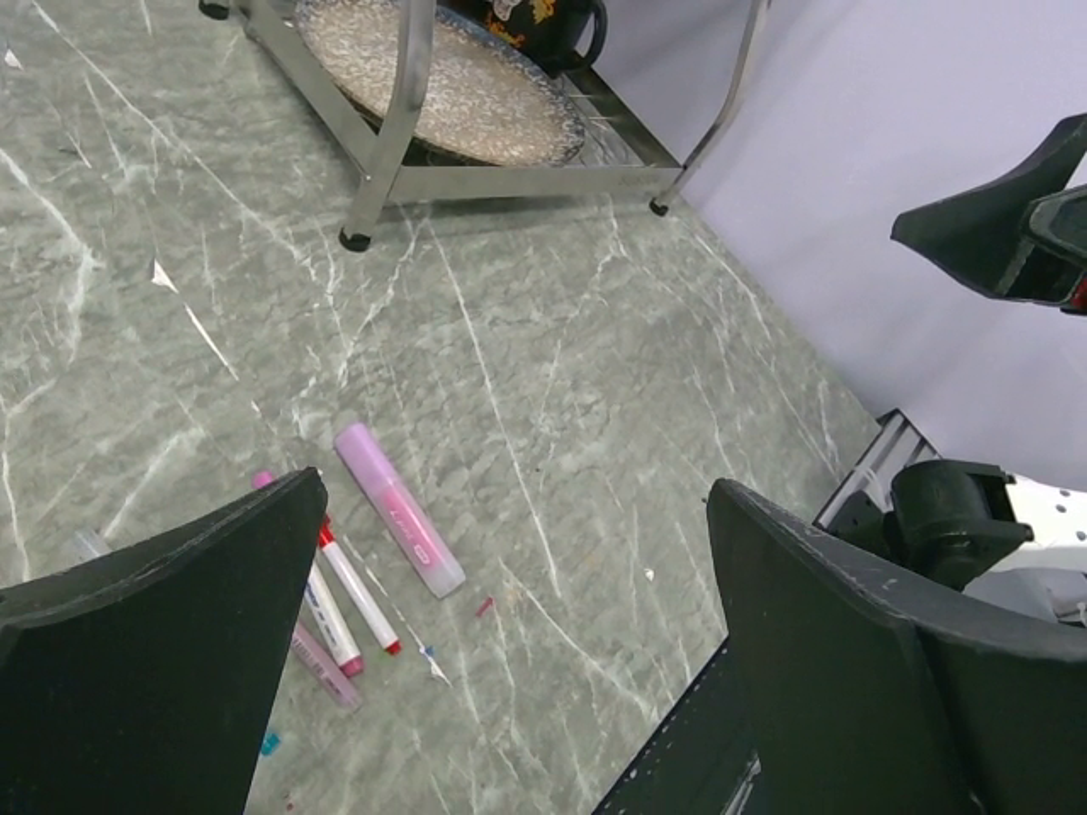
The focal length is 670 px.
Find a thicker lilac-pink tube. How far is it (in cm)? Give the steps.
Location: (399, 508)
Opposite edges: (345, 430), (452, 589)
Apparent size = sqrt((452 - 345)^2 + (589 - 430)^2) = 192 px
Real size: about 11.6 cm
Depth = focal length * real size / apparent size = 670 * 11.6 / 192 = 40.5 cm
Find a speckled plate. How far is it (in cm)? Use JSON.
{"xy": [445, 78], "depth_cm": 61.7}
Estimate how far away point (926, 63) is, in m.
0.648
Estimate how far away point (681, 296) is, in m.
0.697
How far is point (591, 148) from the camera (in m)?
0.704
